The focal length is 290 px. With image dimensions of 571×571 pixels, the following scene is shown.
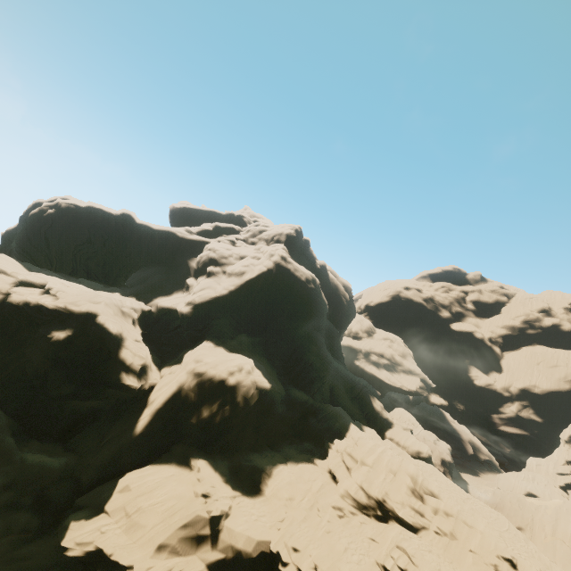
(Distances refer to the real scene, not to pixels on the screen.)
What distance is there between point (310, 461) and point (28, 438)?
22947 millimetres

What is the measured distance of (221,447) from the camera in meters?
24.3

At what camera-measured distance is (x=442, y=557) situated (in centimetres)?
1850

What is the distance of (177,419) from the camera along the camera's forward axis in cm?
2425

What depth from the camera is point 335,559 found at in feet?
55.1

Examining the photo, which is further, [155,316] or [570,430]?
[570,430]

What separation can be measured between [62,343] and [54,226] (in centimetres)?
2834

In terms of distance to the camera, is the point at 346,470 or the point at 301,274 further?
the point at 301,274

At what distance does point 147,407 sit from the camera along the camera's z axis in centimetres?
2466

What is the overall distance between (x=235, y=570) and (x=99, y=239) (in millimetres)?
43758

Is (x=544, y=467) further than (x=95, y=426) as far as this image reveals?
Yes

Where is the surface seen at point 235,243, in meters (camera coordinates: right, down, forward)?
(-9.19, -7.73, 52.06)

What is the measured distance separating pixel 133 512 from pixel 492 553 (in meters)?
22.9

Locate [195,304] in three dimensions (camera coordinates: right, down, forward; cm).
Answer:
(-1090, 233, 3472)

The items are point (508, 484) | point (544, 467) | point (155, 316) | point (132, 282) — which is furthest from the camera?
point (544, 467)

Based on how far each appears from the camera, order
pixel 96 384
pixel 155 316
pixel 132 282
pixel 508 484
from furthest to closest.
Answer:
1. pixel 508 484
2. pixel 132 282
3. pixel 155 316
4. pixel 96 384

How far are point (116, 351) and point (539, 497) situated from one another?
73.8m

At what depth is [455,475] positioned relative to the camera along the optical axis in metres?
61.9

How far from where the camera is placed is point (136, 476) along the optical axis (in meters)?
19.7

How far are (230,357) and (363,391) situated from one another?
3024 centimetres

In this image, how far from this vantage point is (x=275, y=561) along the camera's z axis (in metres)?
17.2

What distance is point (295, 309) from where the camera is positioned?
136ft

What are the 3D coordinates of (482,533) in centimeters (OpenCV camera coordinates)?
(1368, 1728, 1986)
